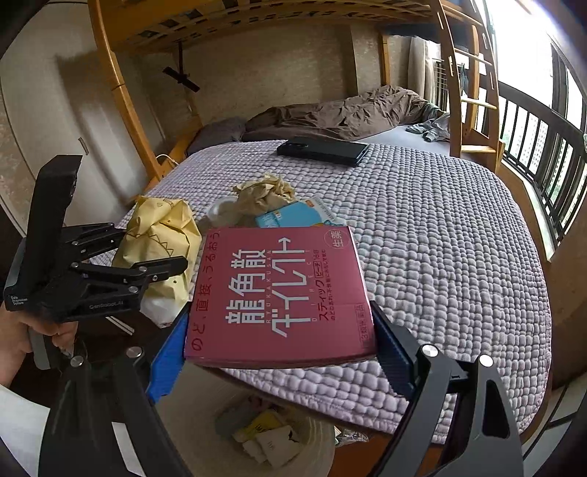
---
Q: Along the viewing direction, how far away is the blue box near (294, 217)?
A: 233 mm
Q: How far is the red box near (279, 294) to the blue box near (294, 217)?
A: 143 mm
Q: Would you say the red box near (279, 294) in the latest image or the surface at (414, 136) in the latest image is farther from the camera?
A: the surface at (414, 136) in the latest image
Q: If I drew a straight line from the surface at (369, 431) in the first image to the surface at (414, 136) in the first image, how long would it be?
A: 1727 mm
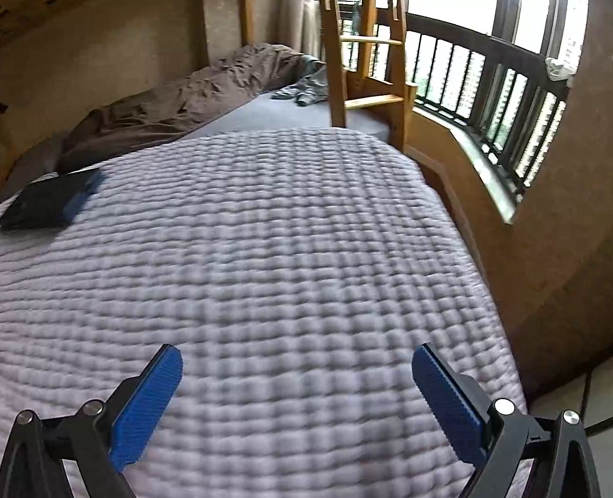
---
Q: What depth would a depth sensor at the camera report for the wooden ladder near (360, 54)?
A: 1175 mm
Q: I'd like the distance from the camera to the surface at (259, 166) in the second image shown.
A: 191 mm
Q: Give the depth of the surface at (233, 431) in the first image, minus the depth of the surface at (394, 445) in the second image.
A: 237 mm
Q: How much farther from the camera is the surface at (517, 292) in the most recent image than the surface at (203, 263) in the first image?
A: 761 mm
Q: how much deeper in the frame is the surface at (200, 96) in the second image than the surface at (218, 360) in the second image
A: 1233 mm
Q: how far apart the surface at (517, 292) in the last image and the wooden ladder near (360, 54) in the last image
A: 1298 mm
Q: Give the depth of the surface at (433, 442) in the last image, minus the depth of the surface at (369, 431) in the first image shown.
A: -33 mm
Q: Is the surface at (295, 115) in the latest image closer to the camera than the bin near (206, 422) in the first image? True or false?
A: false
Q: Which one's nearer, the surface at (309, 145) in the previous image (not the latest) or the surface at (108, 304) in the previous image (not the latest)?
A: the surface at (108, 304) in the previous image (not the latest)
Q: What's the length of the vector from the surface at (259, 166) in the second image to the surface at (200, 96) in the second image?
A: 1494 mm
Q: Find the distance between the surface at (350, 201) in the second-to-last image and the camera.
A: 267 mm
